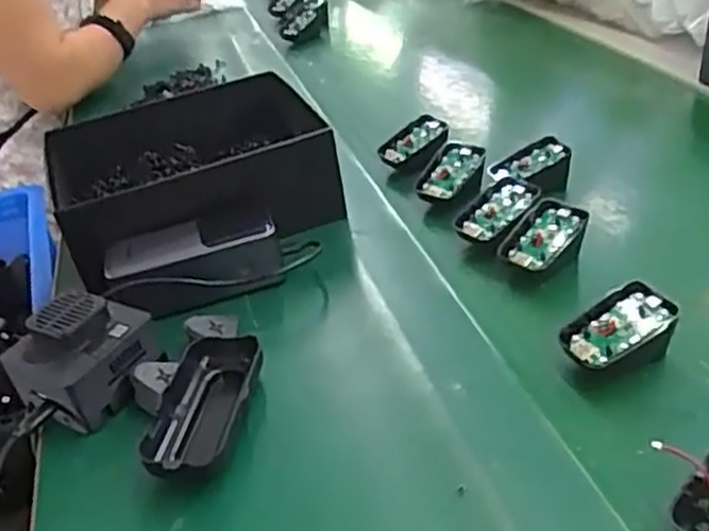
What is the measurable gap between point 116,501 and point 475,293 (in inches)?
12.04

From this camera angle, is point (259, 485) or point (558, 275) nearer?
point (259, 485)

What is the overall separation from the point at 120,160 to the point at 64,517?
1.349 ft

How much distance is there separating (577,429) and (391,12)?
4.023ft

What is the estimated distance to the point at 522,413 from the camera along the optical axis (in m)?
0.440

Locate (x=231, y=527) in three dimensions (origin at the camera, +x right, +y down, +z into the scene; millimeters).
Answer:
(-68, 144, 407)

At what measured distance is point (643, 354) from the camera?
1.491 feet

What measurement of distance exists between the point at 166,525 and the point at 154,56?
953 mm

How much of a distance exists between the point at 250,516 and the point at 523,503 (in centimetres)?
15.0

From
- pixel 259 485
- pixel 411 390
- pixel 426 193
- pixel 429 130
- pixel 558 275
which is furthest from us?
pixel 429 130

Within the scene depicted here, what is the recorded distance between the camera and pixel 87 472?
0.459 meters

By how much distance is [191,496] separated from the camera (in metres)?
0.427

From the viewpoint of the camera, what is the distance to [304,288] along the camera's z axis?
58.1 cm

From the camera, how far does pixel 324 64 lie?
1076mm

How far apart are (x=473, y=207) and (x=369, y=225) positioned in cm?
9.1

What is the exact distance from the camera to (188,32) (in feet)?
4.369

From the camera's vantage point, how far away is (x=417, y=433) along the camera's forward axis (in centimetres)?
44.7

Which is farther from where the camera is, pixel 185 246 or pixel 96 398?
pixel 185 246

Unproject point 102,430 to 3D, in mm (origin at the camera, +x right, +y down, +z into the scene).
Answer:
(-164, 107, 480)

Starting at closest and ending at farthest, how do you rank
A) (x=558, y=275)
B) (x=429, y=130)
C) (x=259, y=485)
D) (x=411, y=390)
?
(x=259, y=485), (x=411, y=390), (x=558, y=275), (x=429, y=130)

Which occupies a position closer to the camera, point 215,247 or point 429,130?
point 215,247

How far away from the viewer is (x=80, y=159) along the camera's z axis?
2.432 feet

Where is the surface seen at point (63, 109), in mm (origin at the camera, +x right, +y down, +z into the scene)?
(-410, -219, 1040)
